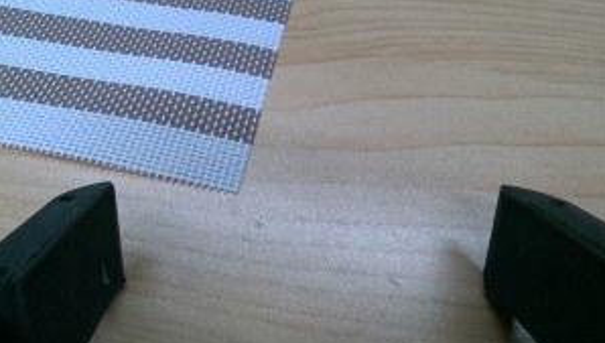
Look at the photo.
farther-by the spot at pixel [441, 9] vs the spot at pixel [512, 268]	2.5 inches
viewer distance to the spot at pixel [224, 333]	3.6 inches
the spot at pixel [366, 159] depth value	4.6 inches
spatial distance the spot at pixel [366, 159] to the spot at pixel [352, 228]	0.8 inches
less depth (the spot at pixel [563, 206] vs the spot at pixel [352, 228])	the spot at pixel [563, 206]
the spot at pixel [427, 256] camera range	4.1 inches
